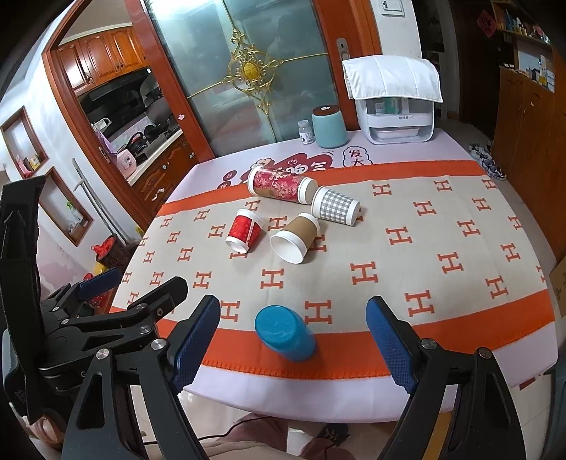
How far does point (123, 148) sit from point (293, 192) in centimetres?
191.4

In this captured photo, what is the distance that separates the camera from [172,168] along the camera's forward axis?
5.911ft

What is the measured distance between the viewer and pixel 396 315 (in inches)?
11.87

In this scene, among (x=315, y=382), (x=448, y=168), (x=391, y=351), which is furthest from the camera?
(x=448, y=168)

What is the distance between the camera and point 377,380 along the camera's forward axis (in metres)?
0.243

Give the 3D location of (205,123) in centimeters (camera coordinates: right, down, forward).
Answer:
(-36.5, -50.2, 89.0)

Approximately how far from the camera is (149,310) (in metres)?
0.108

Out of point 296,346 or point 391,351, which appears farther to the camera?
point 296,346

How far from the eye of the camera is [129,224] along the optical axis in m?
1.446

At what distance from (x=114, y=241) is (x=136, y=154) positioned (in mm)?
815

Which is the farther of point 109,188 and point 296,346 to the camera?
point 109,188

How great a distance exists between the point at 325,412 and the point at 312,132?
84.2cm

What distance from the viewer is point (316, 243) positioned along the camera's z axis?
1.490ft

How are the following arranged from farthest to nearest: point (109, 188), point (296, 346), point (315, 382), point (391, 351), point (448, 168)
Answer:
1. point (109, 188)
2. point (448, 168)
3. point (315, 382)
4. point (296, 346)
5. point (391, 351)

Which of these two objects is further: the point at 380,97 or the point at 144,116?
the point at 144,116

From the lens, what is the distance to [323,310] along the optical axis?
35.2 centimetres

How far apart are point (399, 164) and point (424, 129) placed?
0.217 metres

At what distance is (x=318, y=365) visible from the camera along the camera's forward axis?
0.948ft

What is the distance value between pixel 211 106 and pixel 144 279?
0.753 m

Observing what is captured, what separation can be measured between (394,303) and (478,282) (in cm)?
18.4

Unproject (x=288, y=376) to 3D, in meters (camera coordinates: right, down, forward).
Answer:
(0.006, 0.229, 0.288)

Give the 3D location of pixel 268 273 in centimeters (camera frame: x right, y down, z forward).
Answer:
(-3.0, 8.8, 43.9)

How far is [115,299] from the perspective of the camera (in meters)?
0.537
